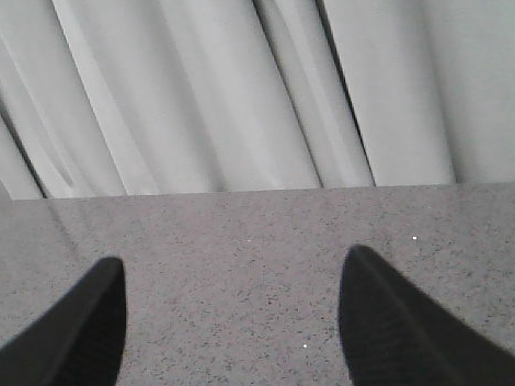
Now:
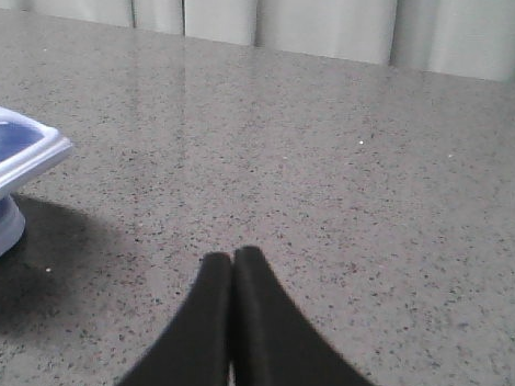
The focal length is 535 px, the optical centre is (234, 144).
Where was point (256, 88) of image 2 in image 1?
[481, 250]
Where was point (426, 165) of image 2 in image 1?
out of view
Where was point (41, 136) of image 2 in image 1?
out of view
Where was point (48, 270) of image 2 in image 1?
out of view
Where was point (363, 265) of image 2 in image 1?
out of view
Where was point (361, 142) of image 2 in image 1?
out of view
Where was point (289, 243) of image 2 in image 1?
out of view
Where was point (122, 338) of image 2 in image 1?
out of view
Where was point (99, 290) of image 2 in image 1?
out of view
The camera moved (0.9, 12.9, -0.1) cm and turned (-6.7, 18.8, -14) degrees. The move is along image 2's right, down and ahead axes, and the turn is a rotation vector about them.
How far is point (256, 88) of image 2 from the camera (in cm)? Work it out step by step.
Same point in image 1: (481, 250)
Lens distortion: small
With the camera's turn undone = (481, 250) rotated by (6.7, -18.8, 14) degrees = (267, 211)
Shift in y = 211 - 88 = 123 px
Pixels from centre = 211 - 144 = 67 px
Depth = (focal length × move down - pixels from centre × move ahead) / shift = (535 × 12.9 - 67 × (-0.1)) / 123 = (6901.5 - (-6.7)) / 123 = 6908.2 / 123 = 56.2 cm
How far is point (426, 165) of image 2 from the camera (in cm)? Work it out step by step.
Same point in image 1: out of view, so can't triangulate
Estimated depth ≈ 44.2 cm
